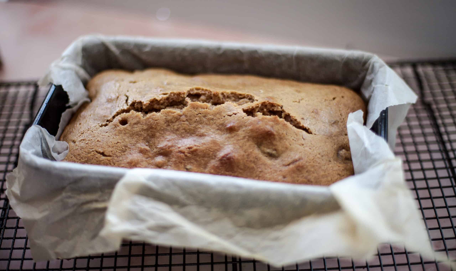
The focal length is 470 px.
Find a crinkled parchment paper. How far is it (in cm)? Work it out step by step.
Position in the image: (214, 198)
Edge pixels: (7, 179), (399, 166)
Apparent span = √((399 − 7)² + (179 − 166)²) = 392 px
Physical span ≈ 22.9 cm
Depth = focal length × physical span ÷ apparent span = 470 × 22.9 ÷ 392 = 27.5 cm
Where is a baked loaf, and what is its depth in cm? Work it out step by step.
Position in the image: (215, 125)
Edge pixels: (71, 119), (345, 132)
Apparent span = √((345 − 71)² + (132 − 119)²) = 274 px
Physical span ≈ 18.6 cm
Depth = focal length × physical span ÷ apparent span = 470 × 18.6 ÷ 274 = 31.9 cm
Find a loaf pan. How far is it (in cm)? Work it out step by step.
Position in the image: (60, 106)
Edge pixels: (41, 109), (386, 125)
Apparent span = √((386 − 41)² + (125 − 109)²) = 345 px
Physical span ≈ 24.2 cm
Depth = focal length × physical span ÷ apparent span = 470 × 24.2 ÷ 345 = 33.0 cm
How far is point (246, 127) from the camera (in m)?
0.313
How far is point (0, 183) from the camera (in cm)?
35.2
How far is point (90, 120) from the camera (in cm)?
33.2
